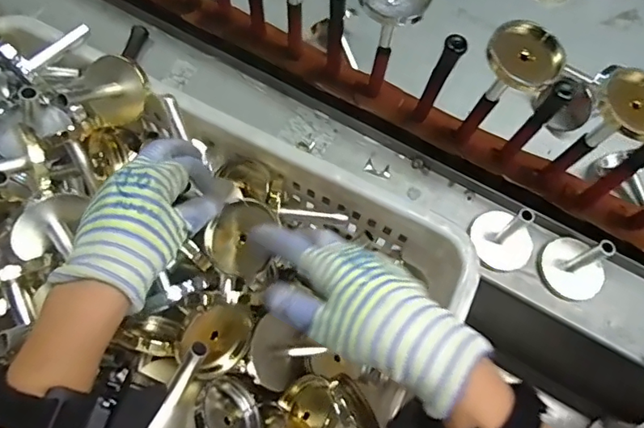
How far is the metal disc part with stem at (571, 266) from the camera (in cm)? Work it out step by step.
Edge pixels: (538, 255), (613, 254)
Real size ≈ 7.5 cm
Apparent size = √((613 - 538)² + (255 - 254)²) = 75 px
Focal length ≈ 500 px
Depth = focal length × real size / apparent size = 500 × 7.5 / 75 = 50.0 cm
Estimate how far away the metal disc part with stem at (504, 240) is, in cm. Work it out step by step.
Edge pixels: (469, 239), (532, 239)
Real size ≈ 6.3 cm
Apparent size = 532 - 469 = 63 px
Depth = focal length × real size / apparent size = 500 × 6.3 / 63 = 50.0 cm
